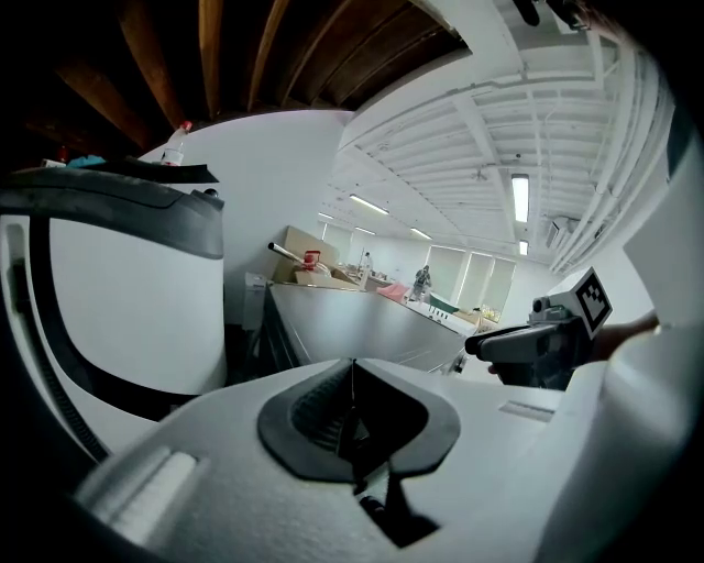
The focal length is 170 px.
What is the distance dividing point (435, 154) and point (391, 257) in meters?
4.430

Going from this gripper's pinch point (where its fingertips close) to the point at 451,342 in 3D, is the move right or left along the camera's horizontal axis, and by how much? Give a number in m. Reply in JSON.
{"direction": "right", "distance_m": 0.301}

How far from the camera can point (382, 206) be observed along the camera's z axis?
452.6 cm

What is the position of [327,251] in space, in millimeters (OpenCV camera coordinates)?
(-265, -286, 1708)

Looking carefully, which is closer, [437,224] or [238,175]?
[238,175]

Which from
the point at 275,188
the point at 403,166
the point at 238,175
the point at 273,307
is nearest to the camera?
the point at 273,307

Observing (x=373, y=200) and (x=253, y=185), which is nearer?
(x=253, y=185)

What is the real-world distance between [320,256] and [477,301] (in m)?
5.629

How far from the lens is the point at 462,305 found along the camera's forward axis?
5.116 m

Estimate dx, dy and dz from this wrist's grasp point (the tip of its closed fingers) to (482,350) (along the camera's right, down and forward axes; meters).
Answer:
(0.137, 0.027, 0.039)

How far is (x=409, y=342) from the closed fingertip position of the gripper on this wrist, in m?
0.342

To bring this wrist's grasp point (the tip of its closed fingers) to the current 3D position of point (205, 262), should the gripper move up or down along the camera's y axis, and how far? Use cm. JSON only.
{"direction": "up", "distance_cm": 8.0}

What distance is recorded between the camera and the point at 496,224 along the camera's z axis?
3.033m

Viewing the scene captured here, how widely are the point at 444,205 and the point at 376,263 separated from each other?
11.433 feet

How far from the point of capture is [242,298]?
1.384 metres

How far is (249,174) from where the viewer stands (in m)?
1.111

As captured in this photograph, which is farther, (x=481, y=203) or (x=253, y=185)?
(x=481, y=203)

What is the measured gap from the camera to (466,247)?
201.22 inches

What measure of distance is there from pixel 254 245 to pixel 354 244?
562.0 centimetres

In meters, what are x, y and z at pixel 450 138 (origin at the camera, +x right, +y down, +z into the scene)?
(1.129, -1.628, 1.405)

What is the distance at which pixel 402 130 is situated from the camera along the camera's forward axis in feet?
5.189

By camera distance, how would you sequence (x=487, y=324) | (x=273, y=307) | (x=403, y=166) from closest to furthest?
(x=273, y=307)
(x=403, y=166)
(x=487, y=324)

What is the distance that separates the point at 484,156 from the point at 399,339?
224.8cm

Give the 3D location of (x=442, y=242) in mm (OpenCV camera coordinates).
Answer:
(3244, -1303, 5483)

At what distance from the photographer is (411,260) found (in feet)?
18.985

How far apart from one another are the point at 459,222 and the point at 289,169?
4.307 m

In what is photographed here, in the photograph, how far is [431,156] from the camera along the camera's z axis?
1.895 metres
